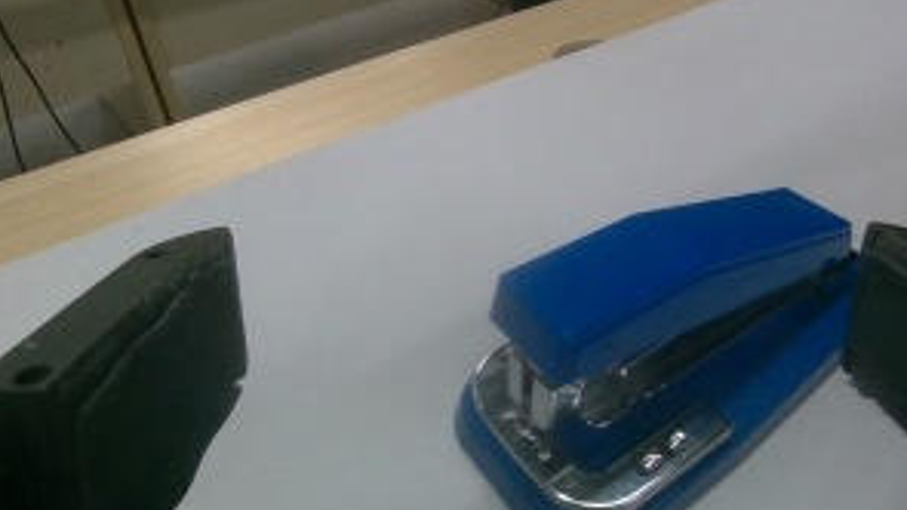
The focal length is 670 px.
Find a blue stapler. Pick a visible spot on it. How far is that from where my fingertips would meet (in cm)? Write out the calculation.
Where the fingertips would meet: at (534, 257), depth ≈ 11.4 cm
Blue stapler: at (674, 321), depth ≈ 14.4 cm
Ahead = object depth - fingertip depth = 14.4 - 11.4 = 3.0 cm
Right of the fingertips ≈ 3.3 cm
Down from the fingertips ≈ 1.6 cm
Straight-line distance = sqrt(ahead^2 + right^2 + down^2) = sqrt(3.0^2 + 3.3^2 + 1.6^2) = 4.7 cm
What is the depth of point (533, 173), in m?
0.267
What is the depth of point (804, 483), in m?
0.163
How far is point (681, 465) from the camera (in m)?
0.153
